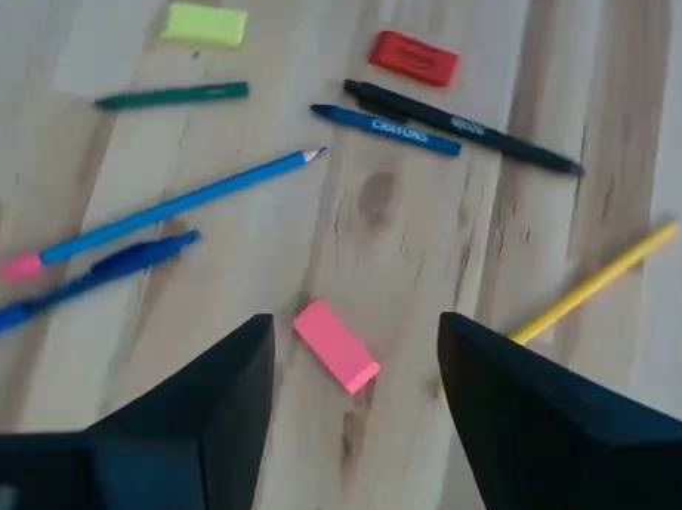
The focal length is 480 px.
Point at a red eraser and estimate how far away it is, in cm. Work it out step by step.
Pixel: (413, 58)
Opposite edges: (372, 43), (454, 73)
Apparent size = sqrt((454 - 372)^2 + (73 - 43)^2) = 87 px
Physical size: about 5.2 cm
Distance from the camera = focal length * physical size / apparent size = 480 * 5.2 / 87 = 28.7 cm
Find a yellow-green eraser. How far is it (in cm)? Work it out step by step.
Pixel: (204, 25)
Opposite edges: (166, 20), (244, 30)
Apparent size = sqrt((244 - 166)^2 + (30 - 20)^2) = 79 px
Physical size: about 4.7 cm
Distance from the camera = focal length * physical size / apparent size = 480 * 4.7 / 79 = 28.6 cm
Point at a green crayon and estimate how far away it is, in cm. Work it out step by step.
Pixel: (173, 93)
Opposite edges: (95, 104), (248, 88)
Apparent size = sqrt((248 - 95)^2 + (104 - 88)^2) = 154 px
Physical size: about 8.9 cm
Distance from the camera = focal length * physical size / apparent size = 480 * 8.9 / 154 = 27.7 cm
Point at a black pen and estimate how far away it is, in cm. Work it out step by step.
Pixel: (463, 127)
Opposite edges: (344, 87), (583, 170)
Apparent size = sqrt((583 - 344)^2 + (170 - 87)^2) = 253 px
Physical size: about 14.6 cm
Distance from the camera = focal length * physical size / apparent size = 480 * 14.6 / 253 = 27.7 cm
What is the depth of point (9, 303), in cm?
25.6
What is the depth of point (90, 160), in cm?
27.2
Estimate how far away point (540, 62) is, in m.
0.290
